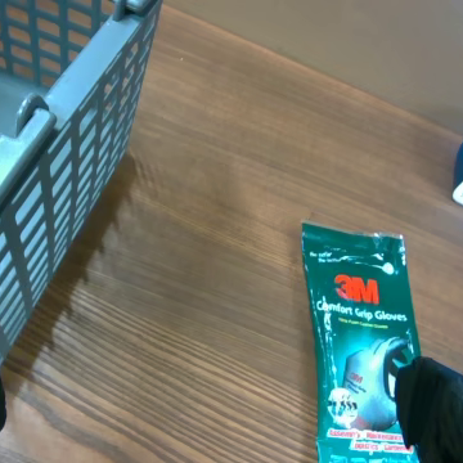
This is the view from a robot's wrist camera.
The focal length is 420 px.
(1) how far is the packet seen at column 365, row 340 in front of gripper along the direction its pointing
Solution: 28.4 centimetres
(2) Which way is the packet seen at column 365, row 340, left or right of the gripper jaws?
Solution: right
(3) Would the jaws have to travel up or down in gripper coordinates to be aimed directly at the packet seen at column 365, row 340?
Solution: down
